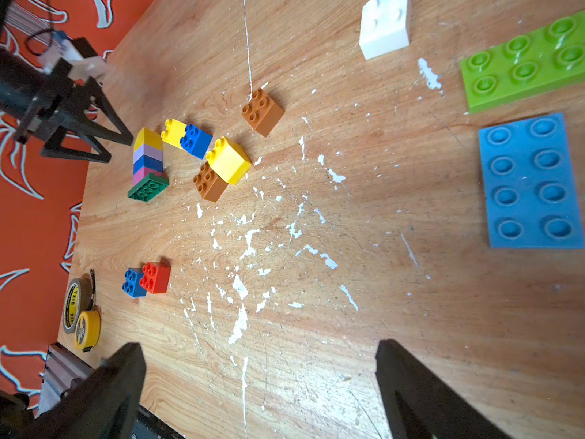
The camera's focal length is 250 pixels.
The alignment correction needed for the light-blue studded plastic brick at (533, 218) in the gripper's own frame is 0.137 m right and 0.031 m up.
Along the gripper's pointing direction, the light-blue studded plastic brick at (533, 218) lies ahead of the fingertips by 0.048 m.
